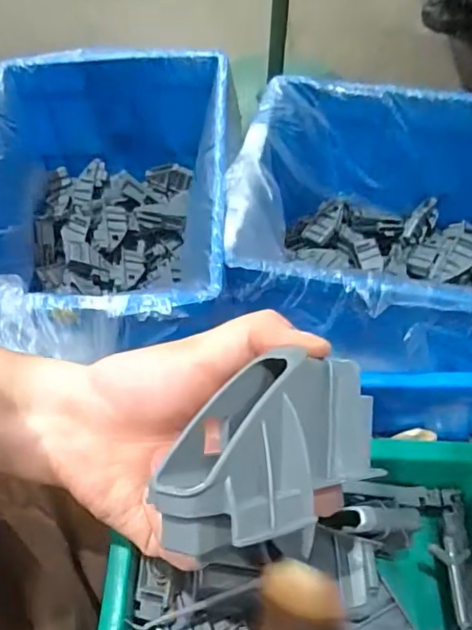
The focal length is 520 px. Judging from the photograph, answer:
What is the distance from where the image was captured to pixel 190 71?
102.3 centimetres

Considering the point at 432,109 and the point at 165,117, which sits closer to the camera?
the point at 432,109

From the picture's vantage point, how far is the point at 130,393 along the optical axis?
0.206m

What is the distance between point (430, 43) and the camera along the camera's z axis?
61.61 inches

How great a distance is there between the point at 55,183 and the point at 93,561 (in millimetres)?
962

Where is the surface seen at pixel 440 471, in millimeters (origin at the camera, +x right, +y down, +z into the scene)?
(145, 114, 365)

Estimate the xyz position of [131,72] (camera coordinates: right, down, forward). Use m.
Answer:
(-0.194, -0.426, 1.029)

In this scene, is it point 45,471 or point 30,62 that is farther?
point 30,62

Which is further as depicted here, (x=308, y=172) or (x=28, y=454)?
(x=308, y=172)

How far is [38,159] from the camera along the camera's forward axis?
1137mm

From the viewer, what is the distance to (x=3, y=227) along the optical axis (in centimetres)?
85.2

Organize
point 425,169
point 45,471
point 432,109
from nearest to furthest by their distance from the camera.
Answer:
point 45,471 → point 432,109 → point 425,169

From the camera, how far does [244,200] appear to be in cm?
78.8

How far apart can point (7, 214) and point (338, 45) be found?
3.649 feet

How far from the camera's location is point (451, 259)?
1.015 metres

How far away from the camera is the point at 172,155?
1.168 meters

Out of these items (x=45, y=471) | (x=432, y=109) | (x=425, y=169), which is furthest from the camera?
(x=425, y=169)

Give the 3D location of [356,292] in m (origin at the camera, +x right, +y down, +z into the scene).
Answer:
(0.156, -0.023, 0.703)

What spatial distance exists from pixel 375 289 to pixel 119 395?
1.805ft

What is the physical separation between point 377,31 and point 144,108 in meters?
0.826

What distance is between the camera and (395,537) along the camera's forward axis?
343 mm

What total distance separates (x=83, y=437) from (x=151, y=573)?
16.2 cm

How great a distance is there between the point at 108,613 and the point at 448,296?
56.5cm
